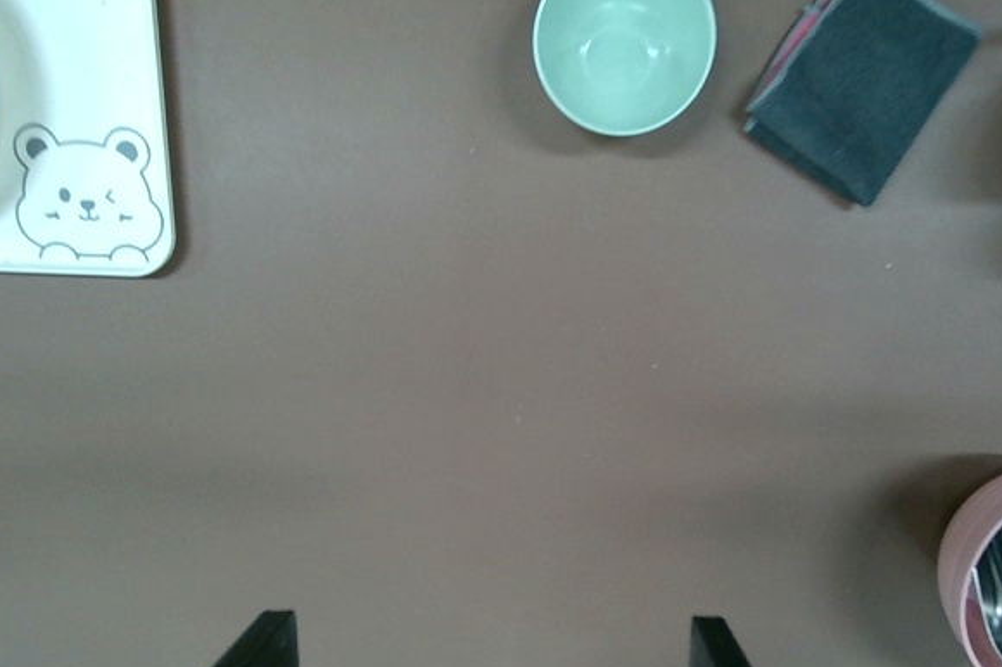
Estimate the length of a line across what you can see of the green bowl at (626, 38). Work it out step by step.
Real span ≈ 12.0 cm
Edges: (534, 53), (714, 53)
Apparent span = 714 − 534 = 180 px
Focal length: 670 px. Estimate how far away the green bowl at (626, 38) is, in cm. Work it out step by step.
Distance = focal length × real span ÷ apparent span = 670 × 12.0 ÷ 180 = 44.7 cm
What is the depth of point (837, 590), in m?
0.58
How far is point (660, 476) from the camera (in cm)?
55.7
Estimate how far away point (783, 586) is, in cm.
57.6
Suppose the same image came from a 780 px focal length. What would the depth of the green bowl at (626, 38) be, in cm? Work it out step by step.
Distance = focal length × real span ÷ apparent span = 780 × 12.0 ÷ 180 = 52.0 cm
